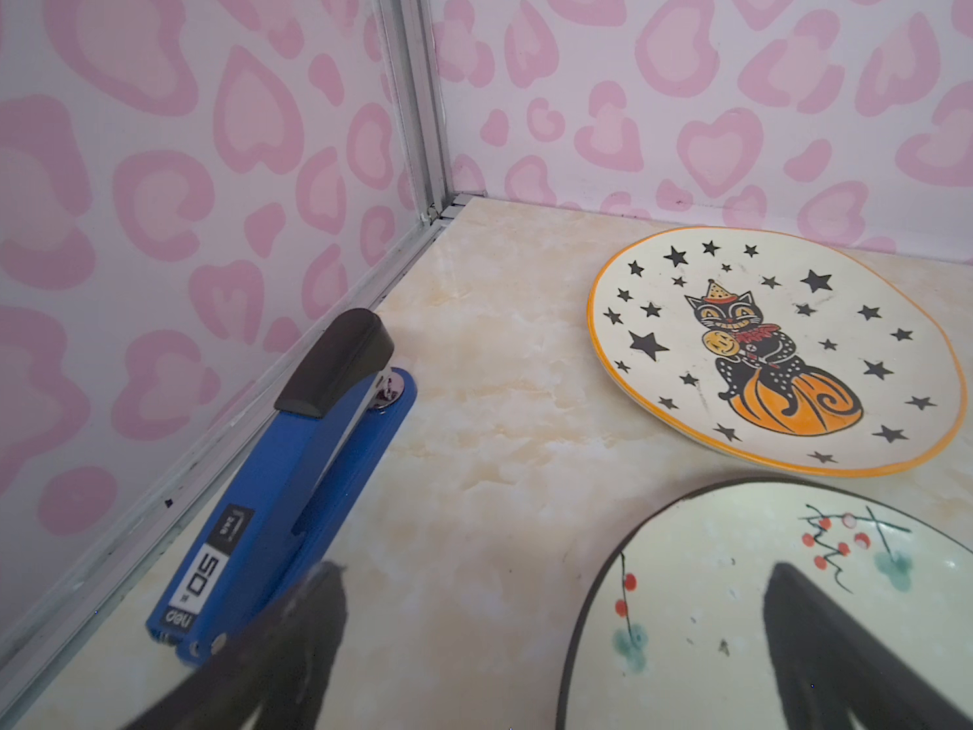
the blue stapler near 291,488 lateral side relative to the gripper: left
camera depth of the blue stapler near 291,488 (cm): 19
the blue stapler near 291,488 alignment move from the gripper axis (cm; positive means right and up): (-11, -5)
